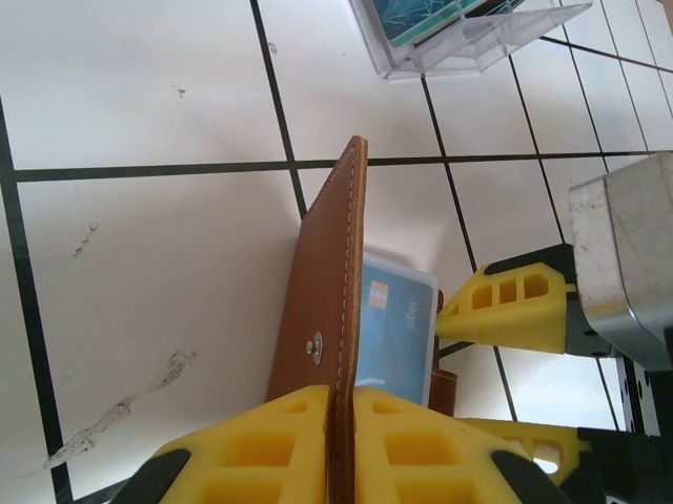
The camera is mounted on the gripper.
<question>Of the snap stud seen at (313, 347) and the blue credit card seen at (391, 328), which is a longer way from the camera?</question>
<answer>I think the blue credit card.</answer>
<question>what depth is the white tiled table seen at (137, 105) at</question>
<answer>It's roughly 15.1 centimeters from the lens.</answer>
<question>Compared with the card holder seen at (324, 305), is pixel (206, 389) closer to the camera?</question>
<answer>No.</answer>
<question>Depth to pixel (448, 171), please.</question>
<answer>Roughly 23.6 centimeters.</answer>
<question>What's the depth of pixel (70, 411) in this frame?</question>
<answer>I'd estimate 12.2 centimeters.</answer>
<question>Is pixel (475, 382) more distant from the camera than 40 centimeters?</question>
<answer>No.</answer>
